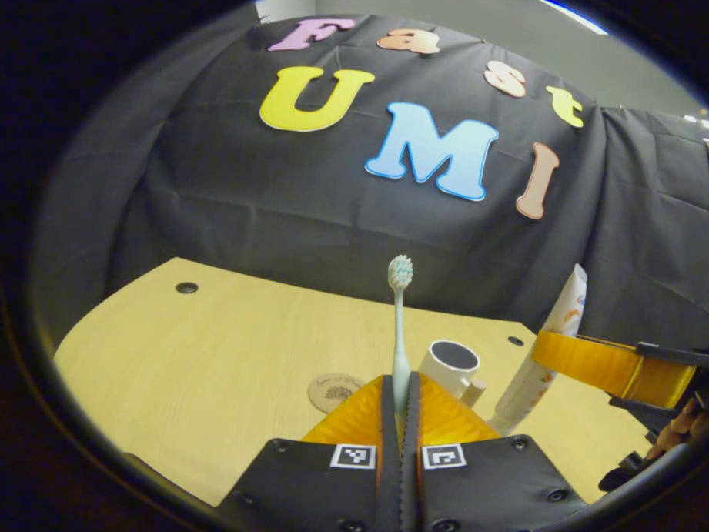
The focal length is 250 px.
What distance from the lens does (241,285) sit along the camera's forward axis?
2.210 feet

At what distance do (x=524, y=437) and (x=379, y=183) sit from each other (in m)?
0.81

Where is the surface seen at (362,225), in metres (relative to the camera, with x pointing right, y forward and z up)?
(0.022, 0.798, 0.149)

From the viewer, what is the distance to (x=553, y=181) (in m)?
0.72

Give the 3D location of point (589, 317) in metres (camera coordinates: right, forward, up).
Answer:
(1.007, 0.684, -0.253)

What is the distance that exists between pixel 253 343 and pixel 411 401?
16.78 inches

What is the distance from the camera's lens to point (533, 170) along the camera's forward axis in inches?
27.28

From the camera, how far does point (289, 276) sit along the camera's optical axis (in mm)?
830

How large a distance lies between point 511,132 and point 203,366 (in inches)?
46.79

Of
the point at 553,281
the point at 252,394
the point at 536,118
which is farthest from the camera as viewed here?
the point at 553,281

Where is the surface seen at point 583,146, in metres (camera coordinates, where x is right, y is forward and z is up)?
(1.051, 0.653, 0.698)

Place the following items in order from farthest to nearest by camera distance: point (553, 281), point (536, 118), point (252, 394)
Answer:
point (553, 281) > point (536, 118) > point (252, 394)

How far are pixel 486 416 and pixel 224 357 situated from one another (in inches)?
19.69

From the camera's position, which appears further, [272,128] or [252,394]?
[272,128]

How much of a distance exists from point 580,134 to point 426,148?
2.848 feet

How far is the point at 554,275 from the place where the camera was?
835mm

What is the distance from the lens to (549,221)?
0.77 m

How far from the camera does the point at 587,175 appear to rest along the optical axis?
69.0cm

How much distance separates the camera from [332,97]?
2.196 feet

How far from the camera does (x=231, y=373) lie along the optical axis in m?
0.35

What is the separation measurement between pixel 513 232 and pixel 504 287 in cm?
25.7

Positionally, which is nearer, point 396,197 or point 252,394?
point 252,394

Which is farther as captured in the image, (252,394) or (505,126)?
(505,126)
